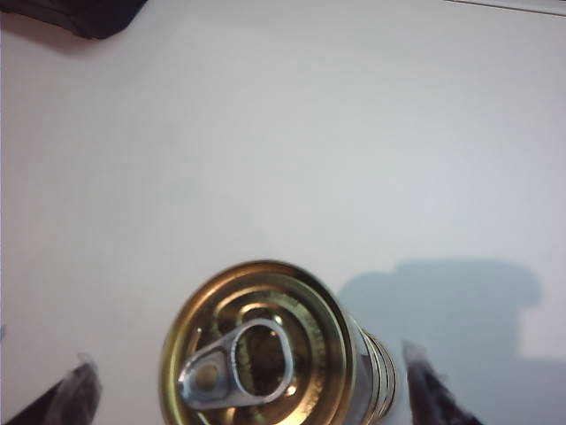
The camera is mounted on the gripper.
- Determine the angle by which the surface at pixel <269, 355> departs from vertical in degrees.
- About 86°.
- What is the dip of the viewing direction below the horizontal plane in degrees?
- About 58°.
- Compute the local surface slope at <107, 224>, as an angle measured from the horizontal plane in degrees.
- About 0°.
